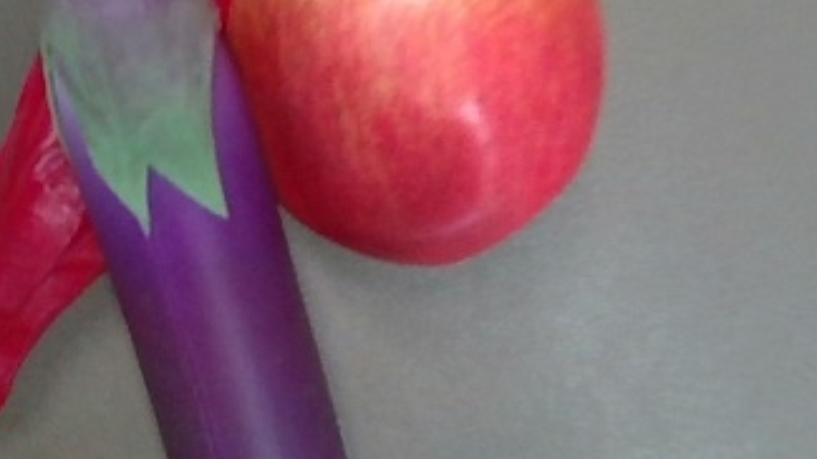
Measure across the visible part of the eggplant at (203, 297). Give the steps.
True size ≈ 3.4 cm
Edge pixels: (127, 321), (294, 269)
Size in pixels = √((294 - 127)² + (321 - 269)²) = 175 px
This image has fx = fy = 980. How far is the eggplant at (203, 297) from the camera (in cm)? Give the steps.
Depth = focal length · true size / size in pixels = 980 · 3.4 / 175 = 19.0 cm
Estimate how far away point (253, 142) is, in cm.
18.5
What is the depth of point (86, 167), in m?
0.173
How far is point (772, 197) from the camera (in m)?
0.247
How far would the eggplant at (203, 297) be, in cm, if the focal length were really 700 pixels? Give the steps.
Depth = focal length · true size / size in pixels = 700 · 3.4 / 175 = 13.6 cm
